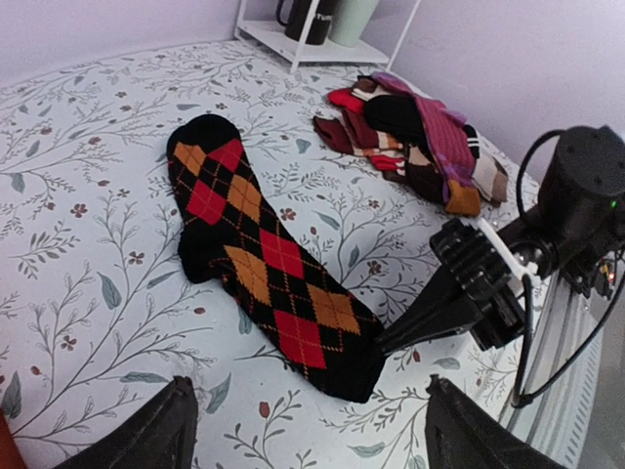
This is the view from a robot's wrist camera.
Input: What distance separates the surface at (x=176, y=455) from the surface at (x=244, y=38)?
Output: 28.5 inches.
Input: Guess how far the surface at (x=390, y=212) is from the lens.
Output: 14.4 inches.
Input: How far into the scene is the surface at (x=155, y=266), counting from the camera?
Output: 9.5 inches.
